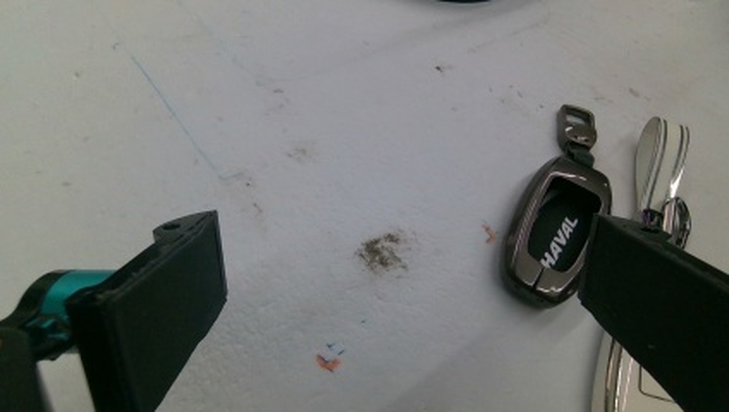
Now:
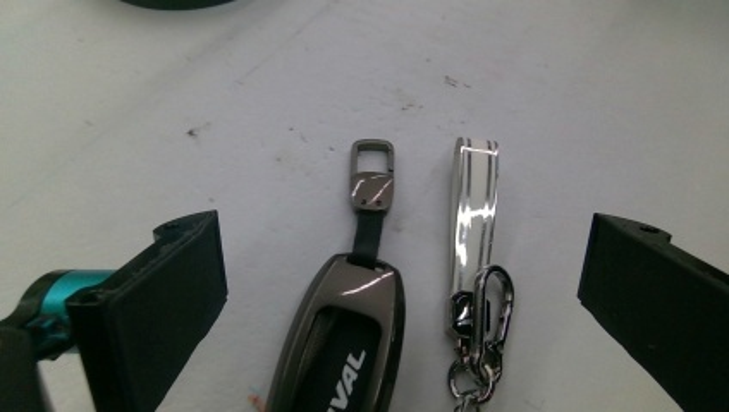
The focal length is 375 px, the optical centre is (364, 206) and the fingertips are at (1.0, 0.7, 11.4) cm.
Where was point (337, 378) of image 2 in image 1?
[557, 228]
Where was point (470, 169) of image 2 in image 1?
[666, 134]
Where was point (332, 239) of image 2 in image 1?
[544, 156]
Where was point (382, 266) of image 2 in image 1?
[596, 172]
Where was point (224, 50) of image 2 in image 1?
[460, 29]
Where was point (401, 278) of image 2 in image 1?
[609, 184]
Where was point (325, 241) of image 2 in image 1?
[540, 155]
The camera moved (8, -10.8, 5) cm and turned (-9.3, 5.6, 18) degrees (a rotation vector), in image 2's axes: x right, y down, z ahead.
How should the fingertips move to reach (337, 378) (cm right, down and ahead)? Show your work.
Same point in image 1: (557, 228)
Lens distortion: small
With the camera's turn undone = (557, 228) rotated by (9.3, -5.6, -18) degrees = (504, 115)
Parallax in y = 115 - 378 = -263 px
Pixels from centre = 115 - 206 = -91 px
Depth = (focal length · move down - pixels from centre · move ahead) / parallax = (375 · (-10.8) - (-91) · 5) / (-263) = (-4050 - (-455)) / (-263) = -3595 / (-263) = 13.7 cm
Right of the camera = (x - centre x) · depth / focal length = (337 - 364) · 13.7 / 375 = -1.0 cm
Down from the camera = (y - centre y) · depth / focal length = (378 - 206) · 13.7 / 375 = 6.3 cm
Offset = (right, down, depth) - fingertips = (-1.0, 6.3, 13.7) - (1.0, 0.7, 11.4) = (-2.0, 5.6, 2.3) cm
Between the fingers? no
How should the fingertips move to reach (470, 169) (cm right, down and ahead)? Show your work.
Same point in image 1: (666, 134)
Lens distortion: small
With the camera's turn undone = (666, 134) rotated by (9.3, -5.6, -18) degrees = (582, -9)
Parallax in y = -9 - 169 = -178 px
Pixels from centre = -9 - 206 = -215 px
Depth = (focal length · move down - pixels from centre · move ahead) / parallax = (375 · (-10.8) - (-215) · 5) / (-178) = (-4050 - (-1075)) / (-178) = -2975 / (-178) = 16.7 cm
Right of the camera = (x - centre x) · depth / focal length = (470 - 364) · 16.7 / 375 = 4.7 cm
Down from the camera = (y - centre y) · depth / focal length = (169 - 206) · 16.7 / 375 = -1.6 cm
Offset = (right, down, depth) - fingertips = (4.7, -1.6, 16.7) - (1.0, 0.7, 11.4) = (3.7, -2.3, 5.3) cm
Between the fingers? no
